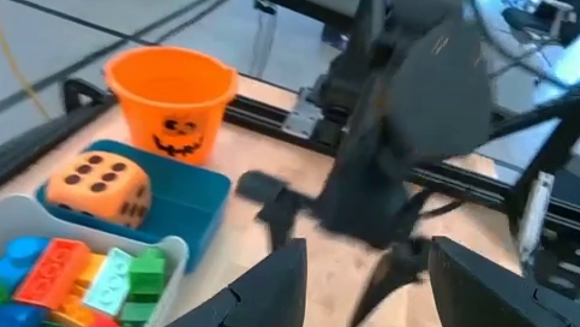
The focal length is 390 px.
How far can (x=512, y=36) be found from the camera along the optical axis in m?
3.42

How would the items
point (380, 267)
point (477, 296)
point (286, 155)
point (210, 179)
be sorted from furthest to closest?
point (286, 155) > point (210, 179) > point (380, 267) > point (477, 296)

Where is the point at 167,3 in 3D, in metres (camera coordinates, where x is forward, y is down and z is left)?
(3.255, -1.272, 0.964)

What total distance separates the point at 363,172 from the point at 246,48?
110.95 inches

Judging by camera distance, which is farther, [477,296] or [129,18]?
[129,18]

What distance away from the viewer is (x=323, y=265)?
51.2cm

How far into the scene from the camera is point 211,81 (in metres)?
0.60

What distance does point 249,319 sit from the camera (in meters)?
0.06

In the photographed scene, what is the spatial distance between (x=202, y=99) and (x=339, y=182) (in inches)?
16.08

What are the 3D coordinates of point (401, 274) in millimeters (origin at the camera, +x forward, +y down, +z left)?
(282, 84, -84)

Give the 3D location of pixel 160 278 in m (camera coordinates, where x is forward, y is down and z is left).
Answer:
(0.388, 0.112, 0.126)

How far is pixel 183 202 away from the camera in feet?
1.81

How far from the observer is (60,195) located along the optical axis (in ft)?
1.42

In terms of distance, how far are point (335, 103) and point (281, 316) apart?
617mm

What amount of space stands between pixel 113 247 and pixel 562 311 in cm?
43.9

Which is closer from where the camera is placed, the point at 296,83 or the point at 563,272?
the point at 563,272

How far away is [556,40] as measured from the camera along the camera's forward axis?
3311 millimetres

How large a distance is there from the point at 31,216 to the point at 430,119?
41.0 centimetres

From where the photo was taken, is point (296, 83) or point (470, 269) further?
point (296, 83)

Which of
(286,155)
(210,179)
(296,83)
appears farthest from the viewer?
(296,83)

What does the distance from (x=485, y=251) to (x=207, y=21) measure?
9.854ft

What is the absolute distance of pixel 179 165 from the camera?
0.54 metres

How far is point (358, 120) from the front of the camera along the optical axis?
286mm
